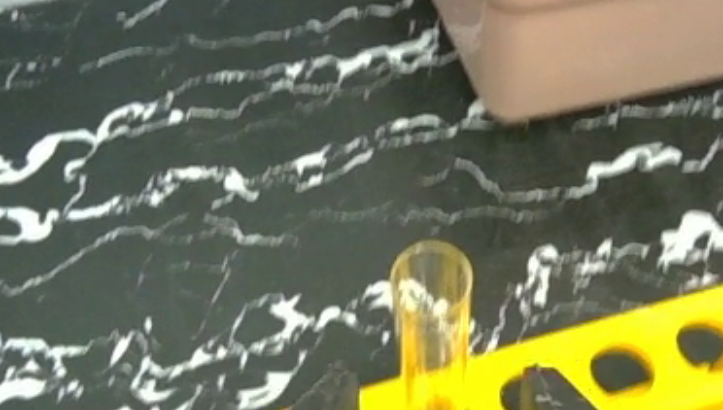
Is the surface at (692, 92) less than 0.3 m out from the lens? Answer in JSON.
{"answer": false}
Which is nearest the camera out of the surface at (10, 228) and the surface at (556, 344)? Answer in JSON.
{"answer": "surface at (556, 344)"}
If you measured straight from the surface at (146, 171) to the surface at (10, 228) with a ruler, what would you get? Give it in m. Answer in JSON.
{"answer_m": 0.070}
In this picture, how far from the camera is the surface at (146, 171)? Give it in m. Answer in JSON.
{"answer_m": 0.447}
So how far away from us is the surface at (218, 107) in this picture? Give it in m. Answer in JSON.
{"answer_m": 0.470}
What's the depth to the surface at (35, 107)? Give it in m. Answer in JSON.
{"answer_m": 0.478}
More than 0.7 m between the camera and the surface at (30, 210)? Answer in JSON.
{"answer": false}
